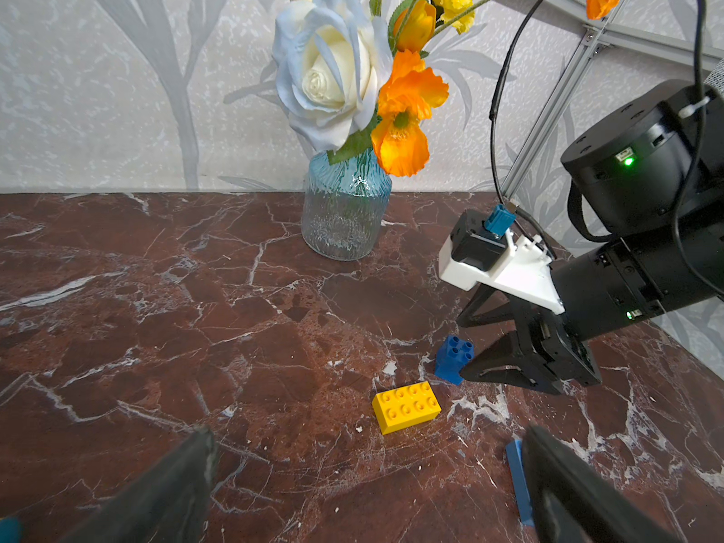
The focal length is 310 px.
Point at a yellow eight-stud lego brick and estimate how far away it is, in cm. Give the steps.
Location: (407, 406)
Edges: (376, 416), (435, 396)
Size in the image = √((435 - 376)² + (416 - 396)²) = 62 px
Real size ≈ 6.7 cm
Depth = focal length × real size / size in the image = 310 × 6.7 / 62 = 33.5 cm
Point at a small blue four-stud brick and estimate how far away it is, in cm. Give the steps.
Location: (452, 358)
Edges: (443, 380), (462, 340)
Size in the image = √((462 - 443)² + (380 - 340)²) = 44 px
Real size ≈ 5.0 cm
Depth = focal length × real size / size in the image = 310 × 5.0 / 44 = 35.2 cm
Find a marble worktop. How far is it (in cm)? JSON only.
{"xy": [124, 329], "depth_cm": 31.0}
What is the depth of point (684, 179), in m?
0.169
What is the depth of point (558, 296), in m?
0.233
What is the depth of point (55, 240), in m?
0.363
